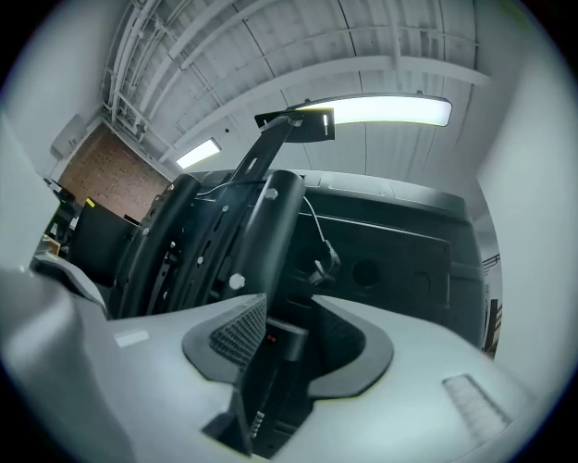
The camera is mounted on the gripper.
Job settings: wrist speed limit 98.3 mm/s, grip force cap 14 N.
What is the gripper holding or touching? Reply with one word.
Nothing
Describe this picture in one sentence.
A wide-angle view past pale gripper jaws with dark ridged pads shows large dark equipment under a white ceiling with bright lights.
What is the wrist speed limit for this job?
The wrist speed limit is 98.3 mm/s.
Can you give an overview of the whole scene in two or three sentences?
The camera looks past two pale gripper jaws with dark pads toward large dark structures, including thick rounded columns and a broad dark panel with a loose cable in front of it. Above them is a white ceiling with beams, pipes and bright lights. A section of brick wall is visible in the background on the left.
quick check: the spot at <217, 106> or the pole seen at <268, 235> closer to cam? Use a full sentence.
The spot at <217, 106> and the pole seen at <268, 235> differ in depth, and the closer of them is the pole seen at <268, 235>.
